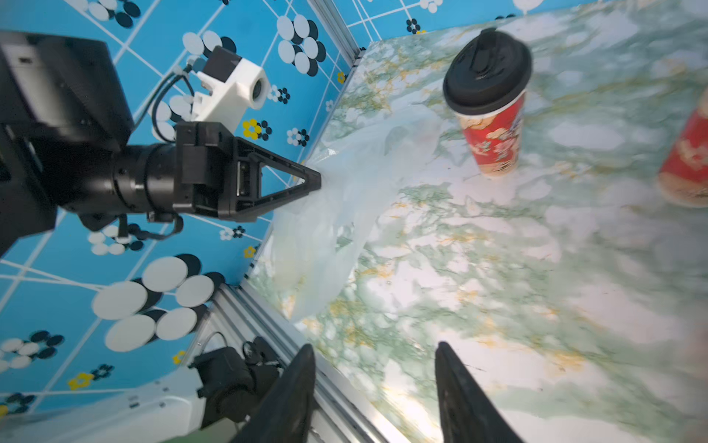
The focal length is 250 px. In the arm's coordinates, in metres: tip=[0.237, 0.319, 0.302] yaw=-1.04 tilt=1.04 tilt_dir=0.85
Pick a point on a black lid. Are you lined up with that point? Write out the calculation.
Black lid: pixel (488, 74)
Going straight down, the gripper lands at: (474, 360)
Offset right in the picture ≈ 0.081 m
Offset up in the picture ≈ 0.241 m
Picture right, in the arm's axes = (cos(yaw), sin(yaw)) = (cos(-1.04), sin(-1.04)) = (0.506, -0.862)
Picture up, in the arm's axes = (-sin(yaw), cos(yaw)) = (0.862, 0.506)
Move = offset right × picture right + offset up × picture up = 0.081 × (0.506, -0.862) + 0.241 × (0.862, 0.506) = (0.249, 0.052) m
Target = tip + move = (0.237, 0.319) + (0.249, 0.052) = (0.486, 0.371) m
Length of the move = √(0.249² + 0.052²) = 0.254 m
Lined up (within 0.02 m)? 0.254 ≥ 0.02, so no
